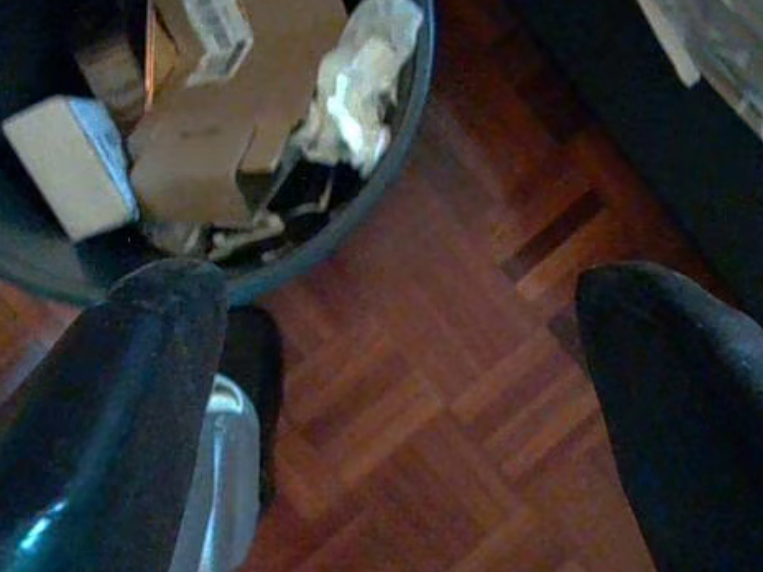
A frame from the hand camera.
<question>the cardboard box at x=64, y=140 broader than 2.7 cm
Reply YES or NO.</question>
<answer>YES</answer>
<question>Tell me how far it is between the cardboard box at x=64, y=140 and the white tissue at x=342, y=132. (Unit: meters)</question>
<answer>0.174</answer>
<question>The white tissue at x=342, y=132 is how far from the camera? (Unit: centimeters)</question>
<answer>38.0</answer>
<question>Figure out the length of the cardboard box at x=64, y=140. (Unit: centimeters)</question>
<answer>8.6</answer>
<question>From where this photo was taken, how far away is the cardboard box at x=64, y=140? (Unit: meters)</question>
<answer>0.405</answer>
